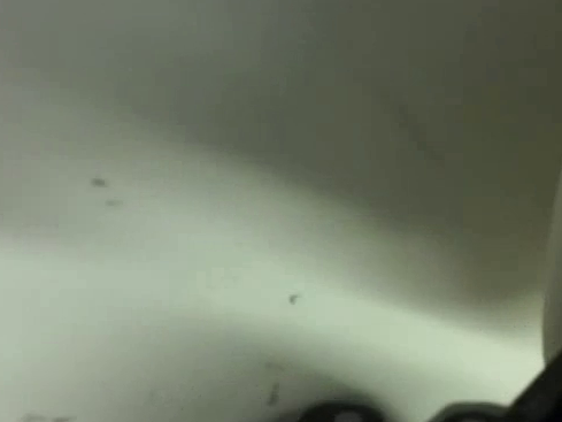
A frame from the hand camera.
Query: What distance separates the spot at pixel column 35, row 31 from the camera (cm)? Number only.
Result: 16.6
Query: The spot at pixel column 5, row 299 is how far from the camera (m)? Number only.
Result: 0.181
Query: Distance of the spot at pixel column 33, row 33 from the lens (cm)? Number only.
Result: 16.6
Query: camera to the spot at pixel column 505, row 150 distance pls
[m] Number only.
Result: 0.234
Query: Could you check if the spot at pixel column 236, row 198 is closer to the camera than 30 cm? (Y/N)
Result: Y
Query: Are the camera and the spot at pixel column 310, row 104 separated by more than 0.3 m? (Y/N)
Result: N
